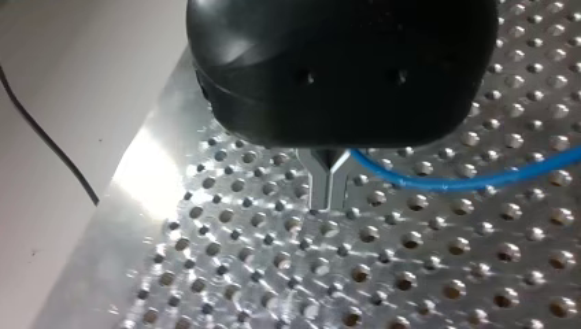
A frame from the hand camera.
Out of pixel (x=65, y=85) and pixel (x=384, y=199), which one is the farther away?
Options: pixel (x=65, y=85) | pixel (x=384, y=199)
pixel (x=65, y=85)
Estimate the depth separation of pixel (x=158, y=69) relative to pixel (x=461, y=272).
Options: 255 cm | 130 cm | 67 cm
130 cm
Between pixel (x=103, y=43) and pixel (x=461, y=272), what's the distance?
Options: 360 cm | 91 cm | 181 cm
181 cm
From the camera, how far is pixel (x=103, y=43)?
Options: 298 cm | 532 cm | 167 cm | 94 cm
167 cm
Let me know the depth of pixel (x=59, y=55).
Options: 84 cm | 348 cm | 172 cm
172 cm
distance from camera to pixel (x=150, y=261)?
Options: 23 cm | 38 cm
23 cm
In three-dimensional space, how far apart are pixel (x=59, y=55) and pixel (x=65, y=85)?
Options: 33 cm | 22 cm
22 cm
